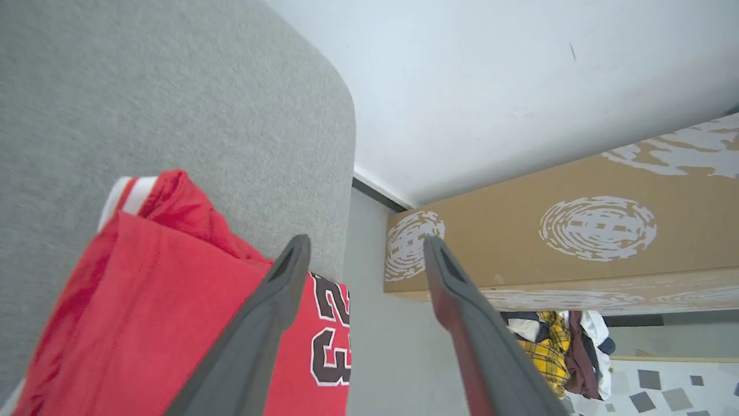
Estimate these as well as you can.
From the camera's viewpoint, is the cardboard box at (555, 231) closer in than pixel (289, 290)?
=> No
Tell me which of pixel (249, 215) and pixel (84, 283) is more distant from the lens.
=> Pixel (249, 215)
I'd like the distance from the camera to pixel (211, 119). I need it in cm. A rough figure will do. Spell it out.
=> Twenty-one centimetres
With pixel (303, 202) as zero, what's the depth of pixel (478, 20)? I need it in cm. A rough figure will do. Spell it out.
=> Sixteen centimetres
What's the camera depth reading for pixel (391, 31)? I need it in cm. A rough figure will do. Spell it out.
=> Forty-four centimetres
